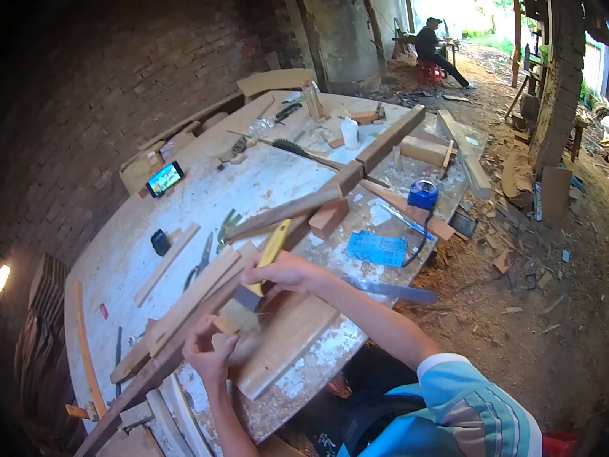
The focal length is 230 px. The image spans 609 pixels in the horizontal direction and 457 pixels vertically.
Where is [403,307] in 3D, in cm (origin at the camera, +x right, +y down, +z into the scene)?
(51.2, 40.6, 108.4)

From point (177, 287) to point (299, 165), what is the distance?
1.578 feet

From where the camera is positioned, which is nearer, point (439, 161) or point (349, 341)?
point (349, 341)

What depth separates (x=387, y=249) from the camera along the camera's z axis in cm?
42.5

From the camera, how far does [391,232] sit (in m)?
0.45

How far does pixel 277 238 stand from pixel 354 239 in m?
0.19

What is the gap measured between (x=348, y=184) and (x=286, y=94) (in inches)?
34.84

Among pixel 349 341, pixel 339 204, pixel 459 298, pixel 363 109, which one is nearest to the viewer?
pixel 349 341

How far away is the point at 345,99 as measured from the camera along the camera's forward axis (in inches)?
36.04

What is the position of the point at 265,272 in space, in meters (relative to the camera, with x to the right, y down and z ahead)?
(-0.056, 0.062, 0.326)

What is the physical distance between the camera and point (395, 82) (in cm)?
302.8

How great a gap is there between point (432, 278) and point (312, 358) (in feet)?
3.36

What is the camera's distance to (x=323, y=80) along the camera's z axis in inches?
99.76

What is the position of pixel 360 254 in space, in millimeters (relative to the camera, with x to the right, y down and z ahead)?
(109, 51, 444)

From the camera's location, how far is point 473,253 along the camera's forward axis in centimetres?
110.4

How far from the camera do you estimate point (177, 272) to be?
0.56m

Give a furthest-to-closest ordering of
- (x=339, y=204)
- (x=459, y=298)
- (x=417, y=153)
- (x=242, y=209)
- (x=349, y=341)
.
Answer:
(x=459, y=298) → (x=242, y=209) → (x=417, y=153) → (x=339, y=204) → (x=349, y=341)

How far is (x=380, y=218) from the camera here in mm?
484

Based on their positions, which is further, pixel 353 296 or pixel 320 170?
pixel 320 170

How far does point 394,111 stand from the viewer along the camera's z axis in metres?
0.78

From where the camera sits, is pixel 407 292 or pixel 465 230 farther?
pixel 465 230

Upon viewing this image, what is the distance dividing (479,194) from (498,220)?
113.3cm

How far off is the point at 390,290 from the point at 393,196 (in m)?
0.23
